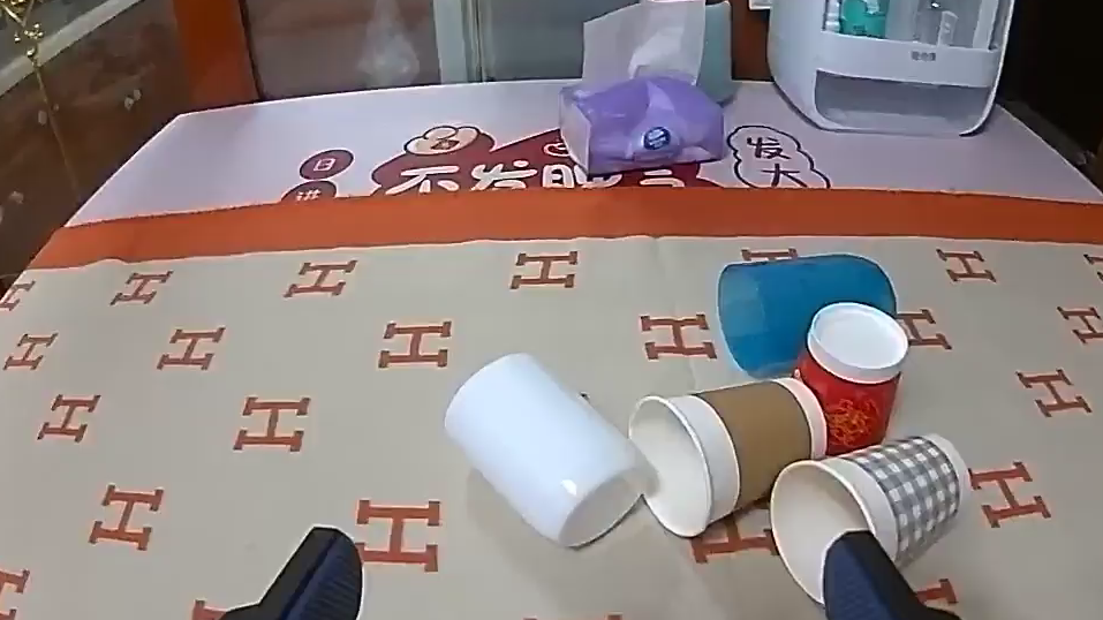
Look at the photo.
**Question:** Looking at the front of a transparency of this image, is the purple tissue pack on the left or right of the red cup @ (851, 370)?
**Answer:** Left.

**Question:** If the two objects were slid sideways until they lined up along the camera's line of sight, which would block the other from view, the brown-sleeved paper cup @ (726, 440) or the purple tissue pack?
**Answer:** The brown-sleeved paper cup.

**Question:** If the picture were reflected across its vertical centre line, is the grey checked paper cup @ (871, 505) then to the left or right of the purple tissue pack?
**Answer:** Left.

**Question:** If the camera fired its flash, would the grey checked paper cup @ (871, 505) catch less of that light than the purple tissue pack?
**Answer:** No.

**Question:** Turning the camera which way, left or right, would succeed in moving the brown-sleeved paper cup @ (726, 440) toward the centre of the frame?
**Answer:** Right.

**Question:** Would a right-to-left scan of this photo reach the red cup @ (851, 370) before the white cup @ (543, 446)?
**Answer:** Yes.

